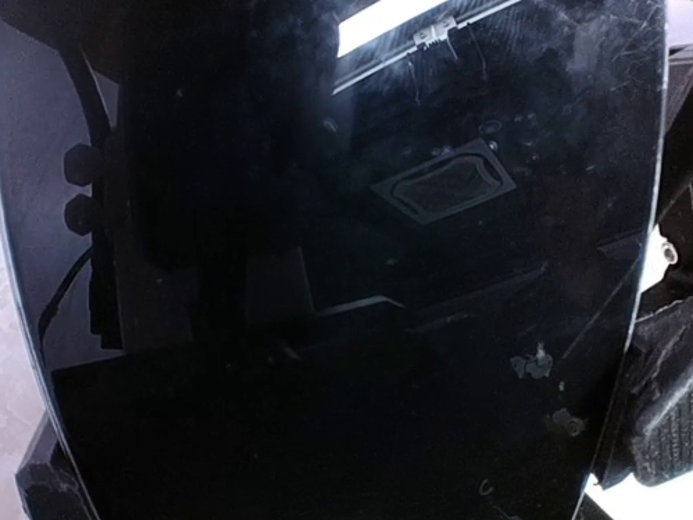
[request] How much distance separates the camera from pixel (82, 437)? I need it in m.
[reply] 0.051 metres
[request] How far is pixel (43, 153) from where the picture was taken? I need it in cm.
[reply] 4.1 centimetres
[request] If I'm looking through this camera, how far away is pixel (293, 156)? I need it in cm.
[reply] 4.7 centimetres
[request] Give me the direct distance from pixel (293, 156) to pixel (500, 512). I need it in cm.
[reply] 5.9 centimetres
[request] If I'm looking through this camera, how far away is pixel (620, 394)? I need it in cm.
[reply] 5.9 centimetres
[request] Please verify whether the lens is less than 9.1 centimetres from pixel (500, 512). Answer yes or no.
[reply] yes
